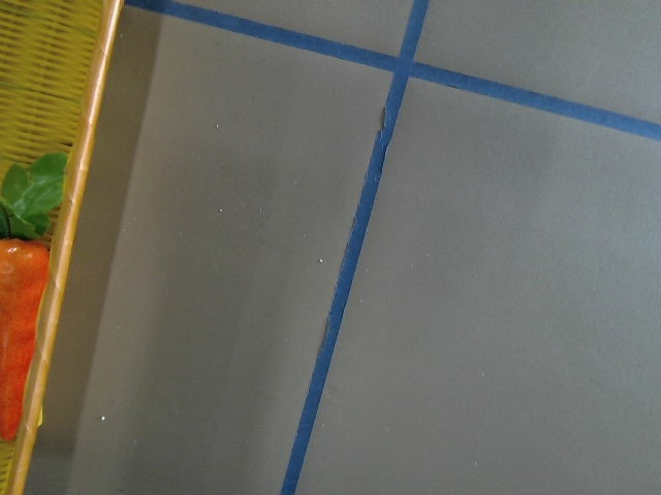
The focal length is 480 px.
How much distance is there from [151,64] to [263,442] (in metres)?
0.276

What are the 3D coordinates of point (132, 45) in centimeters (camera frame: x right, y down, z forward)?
(-13.5, -13.6, 32.4)

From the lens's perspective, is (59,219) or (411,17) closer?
(59,219)

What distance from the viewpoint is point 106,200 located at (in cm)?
33.2

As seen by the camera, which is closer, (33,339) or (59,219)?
(59,219)

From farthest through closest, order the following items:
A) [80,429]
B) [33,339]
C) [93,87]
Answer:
[80,429] → [33,339] → [93,87]

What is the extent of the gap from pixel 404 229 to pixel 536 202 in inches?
3.57

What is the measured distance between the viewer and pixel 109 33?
0.857 ft

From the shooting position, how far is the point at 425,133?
323 mm

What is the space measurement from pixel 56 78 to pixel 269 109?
0.144 meters

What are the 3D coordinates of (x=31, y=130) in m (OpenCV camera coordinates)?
(-0.204, -0.078, 0.323)

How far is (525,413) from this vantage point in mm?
334

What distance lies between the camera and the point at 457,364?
33.3 cm

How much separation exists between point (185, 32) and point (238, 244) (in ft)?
0.486

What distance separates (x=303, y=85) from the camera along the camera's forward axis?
0.323 m

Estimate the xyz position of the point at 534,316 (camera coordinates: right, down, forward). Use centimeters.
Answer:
(14.0, 4.8, 32.9)

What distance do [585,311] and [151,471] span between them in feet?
1.075

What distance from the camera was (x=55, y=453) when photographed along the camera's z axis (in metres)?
0.347

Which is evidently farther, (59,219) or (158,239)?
(158,239)

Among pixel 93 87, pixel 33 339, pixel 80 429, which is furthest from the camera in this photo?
pixel 80 429

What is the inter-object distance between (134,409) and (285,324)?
0.126 meters

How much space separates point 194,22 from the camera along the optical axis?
322mm

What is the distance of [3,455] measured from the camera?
323mm
